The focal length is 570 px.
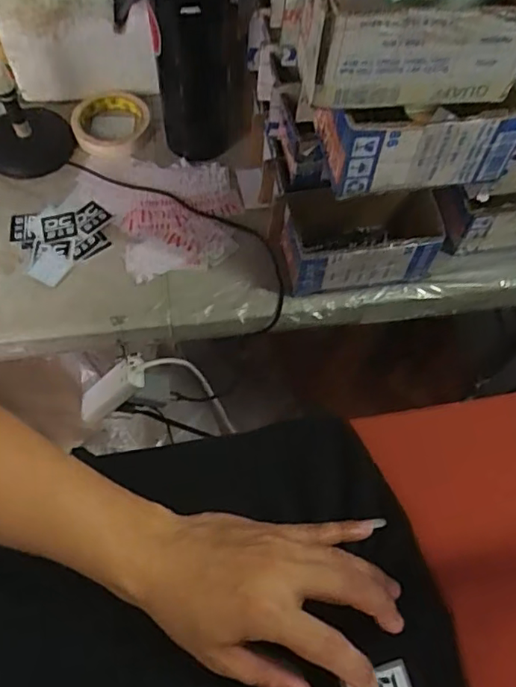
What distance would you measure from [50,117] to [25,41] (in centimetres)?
8.8

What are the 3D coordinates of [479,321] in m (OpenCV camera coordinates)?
(0.476, -0.046, 1.233)

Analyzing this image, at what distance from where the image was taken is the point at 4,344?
24.19 inches

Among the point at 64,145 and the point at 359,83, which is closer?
the point at 359,83

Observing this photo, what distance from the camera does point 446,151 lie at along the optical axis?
1.521 feet

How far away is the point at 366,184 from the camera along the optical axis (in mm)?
483

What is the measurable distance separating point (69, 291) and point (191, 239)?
0.495ft

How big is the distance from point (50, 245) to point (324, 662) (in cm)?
53.8

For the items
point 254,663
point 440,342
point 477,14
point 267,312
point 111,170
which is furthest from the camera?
point 440,342

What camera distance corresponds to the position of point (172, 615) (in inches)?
13.04

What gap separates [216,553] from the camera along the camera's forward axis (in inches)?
13.30

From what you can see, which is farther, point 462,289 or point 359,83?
point 462,289

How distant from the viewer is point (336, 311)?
25.72 inches

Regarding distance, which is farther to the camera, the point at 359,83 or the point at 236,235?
the point at 236,235

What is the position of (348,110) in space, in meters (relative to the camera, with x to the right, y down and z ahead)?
(0.069, -0.177, 0.439)

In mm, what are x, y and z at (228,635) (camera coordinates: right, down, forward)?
(-16, 165, 321)

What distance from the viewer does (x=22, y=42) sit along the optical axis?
2.338ft

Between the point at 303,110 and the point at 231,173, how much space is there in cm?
22.4

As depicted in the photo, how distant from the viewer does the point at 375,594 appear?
13.12 inches

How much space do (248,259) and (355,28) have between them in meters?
0.322

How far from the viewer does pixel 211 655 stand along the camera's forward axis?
33.0 cm

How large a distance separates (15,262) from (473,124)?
49.2 centimetres

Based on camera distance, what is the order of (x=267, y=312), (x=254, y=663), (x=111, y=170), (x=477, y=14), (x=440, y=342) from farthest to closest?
1. (x=440, y=342)
2. (x=111, y=170)
3. (x=267, y=312)
4. (x=477, y=14)
5. (x=254, y=663)
